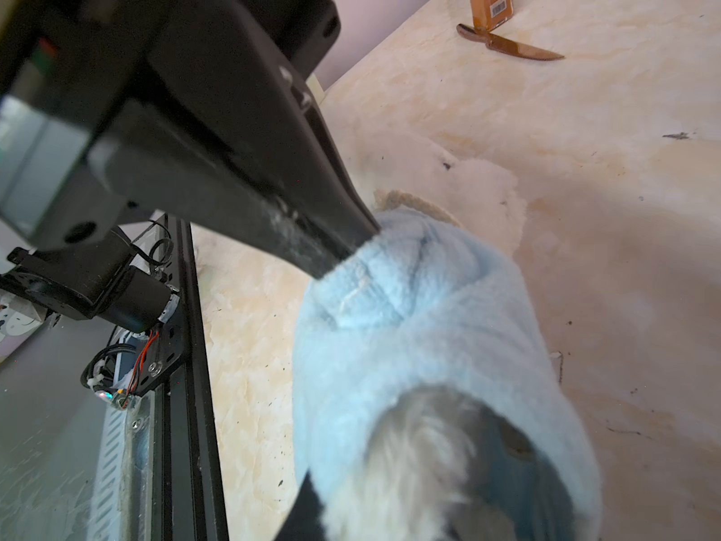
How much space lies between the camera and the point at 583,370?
0.17m

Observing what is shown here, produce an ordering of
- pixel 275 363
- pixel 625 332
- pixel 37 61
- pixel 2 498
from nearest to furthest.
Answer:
pixel 37 61 < pixel 625 332 < pixel 275 363 < pixel 2 498

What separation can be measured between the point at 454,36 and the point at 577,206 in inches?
14.89

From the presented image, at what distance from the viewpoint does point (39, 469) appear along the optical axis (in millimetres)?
351

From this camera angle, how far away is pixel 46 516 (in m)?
0.30

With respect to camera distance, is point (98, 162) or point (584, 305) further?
point (584, 305)

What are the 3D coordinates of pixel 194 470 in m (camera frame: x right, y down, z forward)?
(-0.135, 0.153, 0.258)

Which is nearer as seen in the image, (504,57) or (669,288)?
(669,288)

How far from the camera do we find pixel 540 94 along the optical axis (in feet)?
0.98

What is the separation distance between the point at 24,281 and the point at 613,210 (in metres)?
0.49

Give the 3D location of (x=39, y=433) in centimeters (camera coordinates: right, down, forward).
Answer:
(-39.8, 18.9, 39.1)

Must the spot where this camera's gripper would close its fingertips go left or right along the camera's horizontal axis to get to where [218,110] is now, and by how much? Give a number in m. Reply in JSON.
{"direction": "left", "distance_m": 0.030}

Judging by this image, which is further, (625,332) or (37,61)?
(625,332)

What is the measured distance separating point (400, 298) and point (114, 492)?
0.35 m

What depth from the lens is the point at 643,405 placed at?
150mm

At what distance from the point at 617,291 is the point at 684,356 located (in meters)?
0.04

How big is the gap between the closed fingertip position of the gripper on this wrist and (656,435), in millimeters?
148

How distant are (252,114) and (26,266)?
13.42 inches

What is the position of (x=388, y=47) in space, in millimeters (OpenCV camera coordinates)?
(52, -394, 553)

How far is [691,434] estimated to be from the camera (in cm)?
13.9

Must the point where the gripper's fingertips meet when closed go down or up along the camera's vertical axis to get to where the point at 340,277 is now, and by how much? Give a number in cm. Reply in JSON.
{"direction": "up", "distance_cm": 4.5}

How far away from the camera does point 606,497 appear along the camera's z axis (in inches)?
5.55

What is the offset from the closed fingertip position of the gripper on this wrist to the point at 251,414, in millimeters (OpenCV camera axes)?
(-91, 65, 163)

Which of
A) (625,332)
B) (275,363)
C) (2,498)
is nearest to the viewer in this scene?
(625,332)

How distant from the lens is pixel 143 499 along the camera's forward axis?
260 millimetres

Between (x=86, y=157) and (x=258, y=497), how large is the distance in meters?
0.23

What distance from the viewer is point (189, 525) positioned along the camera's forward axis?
23.2 centimetres
